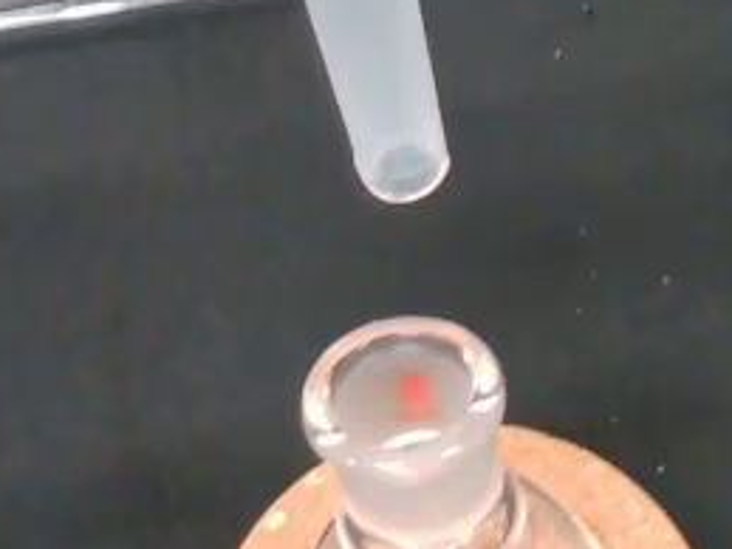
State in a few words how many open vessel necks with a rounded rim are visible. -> Just one
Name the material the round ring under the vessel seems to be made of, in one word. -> Cork
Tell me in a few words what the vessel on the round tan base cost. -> Can't tell from the photo
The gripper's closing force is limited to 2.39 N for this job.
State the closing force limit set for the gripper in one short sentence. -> The closing force limit is 2.39 N.
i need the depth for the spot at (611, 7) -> 38.8 centimeters
